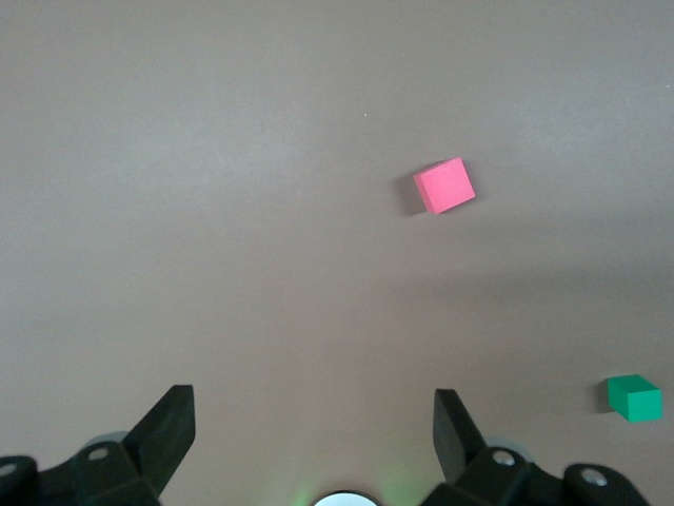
**Is the spot at pixel (111,264) nearer than 40 centimetres to the camera or not?**
No

**How far away does the spot at pixel (90,118) sit from the point where this was shot? (Unit: cm) Number only.**
61.1

**If I'm looking through this camera, how far away is the red cube at pixel (444,185)? (Unit: cm) Number only.**
55.8

**Say the depth of the green cube at pixel (634,396). (Unit: cm) Number only.**
61.5

**How much distance lies between the green cube at pixel (634,396) and the spot at pixel (343,190), point to point? (Unit: cm) Number only.**
54.2

**Estimate how far from the lens the spot at pixel (343,190) is. (Unit: cm) Number only.**
61.9

**I need to know: is the spot at pixel (617,160) nearer the camera than the spot at pixel (549,462) is?**
Yes

**please estimate depth for the spot at pixel (64,81)
(Unit: cm) Number only.**
60.2

